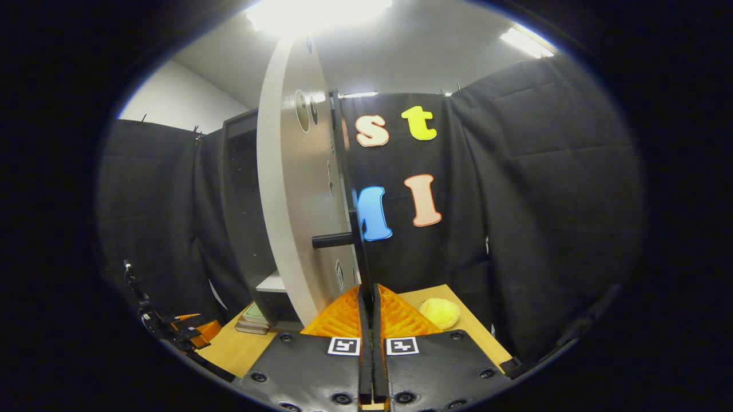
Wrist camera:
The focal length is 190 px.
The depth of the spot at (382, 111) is 14 inches.
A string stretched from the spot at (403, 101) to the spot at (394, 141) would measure 6 inches.
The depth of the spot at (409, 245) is 15 inches.
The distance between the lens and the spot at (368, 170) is 14 inches.
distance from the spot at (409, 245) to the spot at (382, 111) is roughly 14 inches
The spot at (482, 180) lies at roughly 13 inches from the camera.
